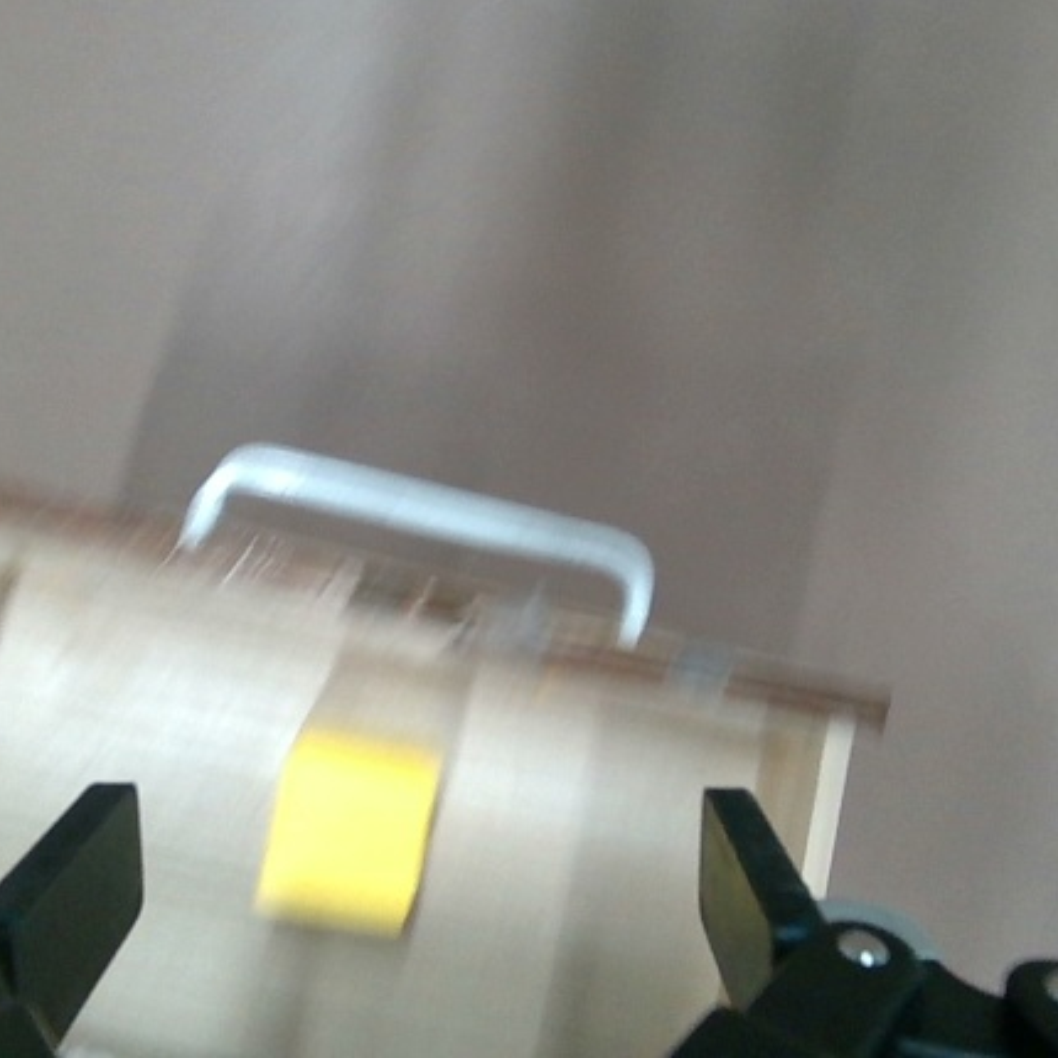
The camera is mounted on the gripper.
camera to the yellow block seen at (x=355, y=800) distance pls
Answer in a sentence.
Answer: From where the picture was taken, the yellow block seen at (x=355, y=800) is about 32.8 cm away.
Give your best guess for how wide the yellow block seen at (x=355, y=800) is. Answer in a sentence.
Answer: A gripper closing on the yellow block seen at (x=355, y=800) needs an opening of about 5.2 cm.
